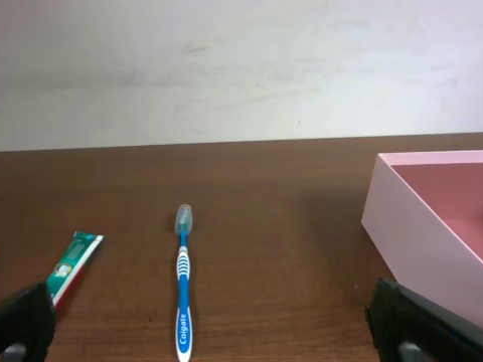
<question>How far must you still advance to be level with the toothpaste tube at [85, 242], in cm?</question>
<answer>~23.0 centimetres</answer>
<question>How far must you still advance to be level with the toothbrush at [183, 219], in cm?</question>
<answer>~25.6 centimetres</answer>
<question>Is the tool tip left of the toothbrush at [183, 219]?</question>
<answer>no</answer>
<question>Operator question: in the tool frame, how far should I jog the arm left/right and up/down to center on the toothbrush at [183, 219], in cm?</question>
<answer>left: 3.5 centimetres, down: 13.8 centimetres</answer>
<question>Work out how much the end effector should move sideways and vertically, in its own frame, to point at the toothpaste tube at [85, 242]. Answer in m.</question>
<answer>left: 0.146 metres, down: 0.153 metres</answer>
